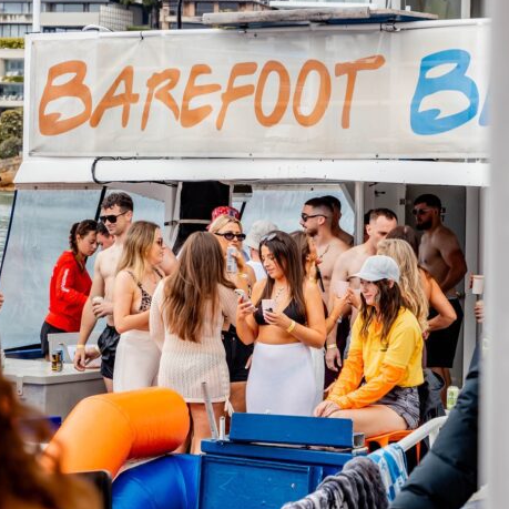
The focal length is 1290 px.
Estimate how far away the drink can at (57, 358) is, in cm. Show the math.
Endpoints: (58, 345), (58, 371)
True size ~ 19.6 cm
Size in pixels = 371 - 345 = 26 px
Depth = focal length * true size / size in pixels = 1290 * 19.6 / 26 = 972.5 cm
